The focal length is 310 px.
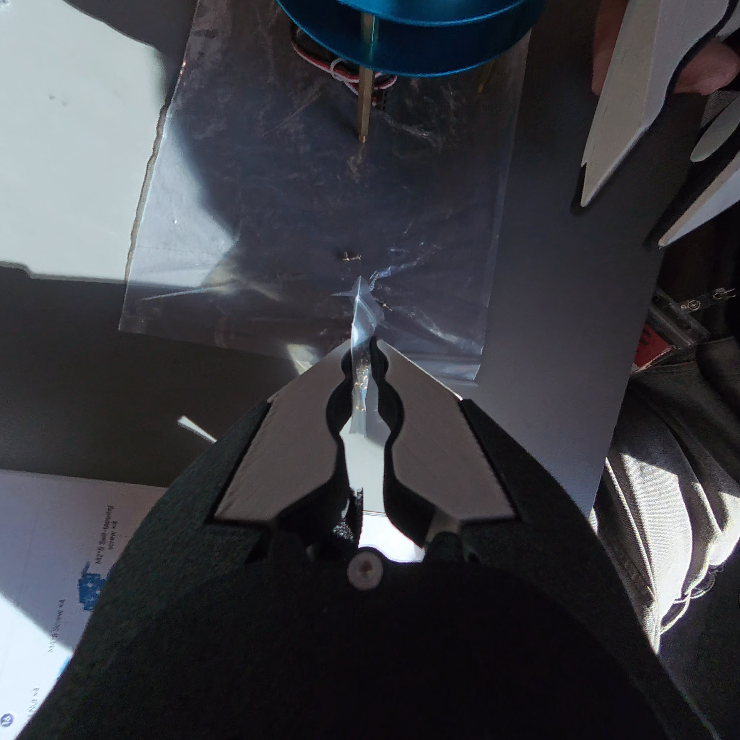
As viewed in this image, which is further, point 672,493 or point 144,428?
point 672,493

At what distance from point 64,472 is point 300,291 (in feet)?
0.447

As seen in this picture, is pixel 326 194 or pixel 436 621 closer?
pixel 436 621

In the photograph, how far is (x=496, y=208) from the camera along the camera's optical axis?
166 millimetres

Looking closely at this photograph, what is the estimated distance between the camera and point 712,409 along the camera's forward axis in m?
0.313

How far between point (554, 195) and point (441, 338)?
102 millimetres

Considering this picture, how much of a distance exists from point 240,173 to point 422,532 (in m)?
0.178

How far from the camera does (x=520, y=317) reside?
16.4 cm

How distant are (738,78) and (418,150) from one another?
13.9cm

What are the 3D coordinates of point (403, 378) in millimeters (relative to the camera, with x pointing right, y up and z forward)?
(11, -3, 105)

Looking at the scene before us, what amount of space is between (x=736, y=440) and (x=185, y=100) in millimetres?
536

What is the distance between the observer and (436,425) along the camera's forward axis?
0.283 ft

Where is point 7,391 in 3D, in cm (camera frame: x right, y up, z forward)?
(-16.6, -1.0, 14.2)

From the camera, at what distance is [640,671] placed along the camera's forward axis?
0.044 meters

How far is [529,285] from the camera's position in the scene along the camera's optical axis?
0.165 meters

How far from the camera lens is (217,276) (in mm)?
153

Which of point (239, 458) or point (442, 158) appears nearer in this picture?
point (239, 458)

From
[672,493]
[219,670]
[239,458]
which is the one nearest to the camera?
[219,670]

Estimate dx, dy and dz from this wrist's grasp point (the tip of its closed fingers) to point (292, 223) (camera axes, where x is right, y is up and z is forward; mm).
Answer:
(-39, 60, 5)

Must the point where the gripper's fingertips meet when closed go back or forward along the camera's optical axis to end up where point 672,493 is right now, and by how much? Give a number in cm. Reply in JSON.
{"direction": "forward", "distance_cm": 14.8}

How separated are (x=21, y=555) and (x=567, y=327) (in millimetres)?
282

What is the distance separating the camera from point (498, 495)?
0.068 metres

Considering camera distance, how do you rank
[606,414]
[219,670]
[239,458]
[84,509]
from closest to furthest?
[219,670]
[239,458]
[84,509]
[606,414]

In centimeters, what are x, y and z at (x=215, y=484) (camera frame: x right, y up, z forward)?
(-3.5, -2.6, 7.0)

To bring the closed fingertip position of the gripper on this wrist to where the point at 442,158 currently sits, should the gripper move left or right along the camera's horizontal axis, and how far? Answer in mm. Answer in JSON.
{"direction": "right", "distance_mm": 39}

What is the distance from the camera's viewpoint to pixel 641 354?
317 millimetres

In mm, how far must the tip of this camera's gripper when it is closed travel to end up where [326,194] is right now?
79
